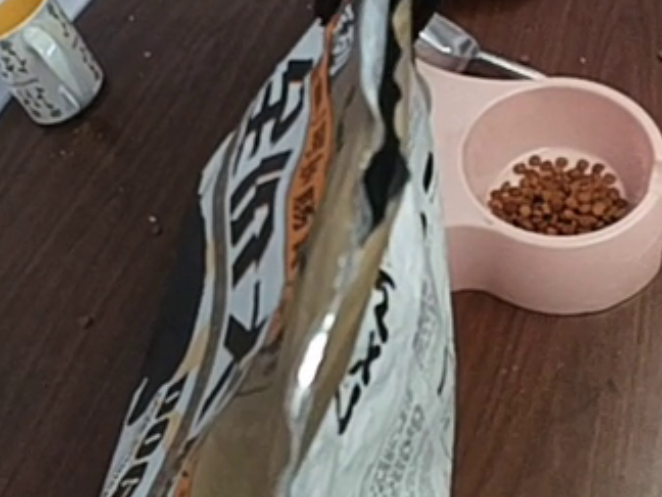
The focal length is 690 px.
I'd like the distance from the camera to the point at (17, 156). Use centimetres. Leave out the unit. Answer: 63.3
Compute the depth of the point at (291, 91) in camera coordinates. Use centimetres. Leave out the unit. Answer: 23.2
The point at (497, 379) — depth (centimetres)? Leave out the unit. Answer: 38.9
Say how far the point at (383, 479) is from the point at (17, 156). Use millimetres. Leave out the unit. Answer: 583
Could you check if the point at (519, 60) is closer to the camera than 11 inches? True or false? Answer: False
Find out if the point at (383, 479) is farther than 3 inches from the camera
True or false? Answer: True
